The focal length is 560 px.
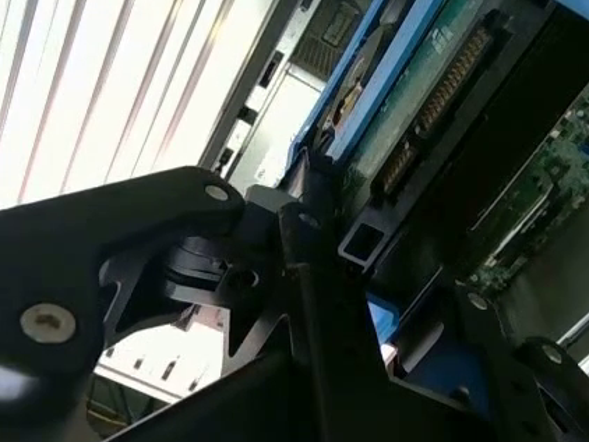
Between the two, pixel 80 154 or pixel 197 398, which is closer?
pixel 197 398

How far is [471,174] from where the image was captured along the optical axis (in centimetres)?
11.7

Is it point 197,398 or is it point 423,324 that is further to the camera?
point 423,324

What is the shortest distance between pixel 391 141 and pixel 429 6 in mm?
37

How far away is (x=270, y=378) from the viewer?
79 mm

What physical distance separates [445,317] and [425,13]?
74 mm

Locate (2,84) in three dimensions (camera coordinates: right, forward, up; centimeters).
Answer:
(-29.2, 57.5, 13.7)

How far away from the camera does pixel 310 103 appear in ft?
1.277

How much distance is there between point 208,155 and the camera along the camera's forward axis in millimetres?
401

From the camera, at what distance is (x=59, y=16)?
1.758 ft

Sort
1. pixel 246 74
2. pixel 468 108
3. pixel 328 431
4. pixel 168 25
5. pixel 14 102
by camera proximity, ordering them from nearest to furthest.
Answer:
pixel 328 431 < pixel 468 108 < pixel 246 74 < pixel 168 25 < pixel 14 102

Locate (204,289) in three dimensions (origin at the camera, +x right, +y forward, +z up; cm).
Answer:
(-1.8, 11.2, -1.4)

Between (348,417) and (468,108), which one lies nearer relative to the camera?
(348,417)

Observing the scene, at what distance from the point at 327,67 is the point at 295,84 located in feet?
0.082

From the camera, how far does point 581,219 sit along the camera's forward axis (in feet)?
1.778

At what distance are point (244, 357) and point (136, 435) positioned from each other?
1.60 inches

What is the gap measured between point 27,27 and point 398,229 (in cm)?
53.6

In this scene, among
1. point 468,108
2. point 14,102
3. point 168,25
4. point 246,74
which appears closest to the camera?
point 468,108

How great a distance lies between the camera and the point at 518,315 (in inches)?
22.07

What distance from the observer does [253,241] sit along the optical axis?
116mm

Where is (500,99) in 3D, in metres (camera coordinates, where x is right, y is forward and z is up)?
(0.041, 0.110, 0.024)

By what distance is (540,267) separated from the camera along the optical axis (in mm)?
567

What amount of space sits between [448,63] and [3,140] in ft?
1.970
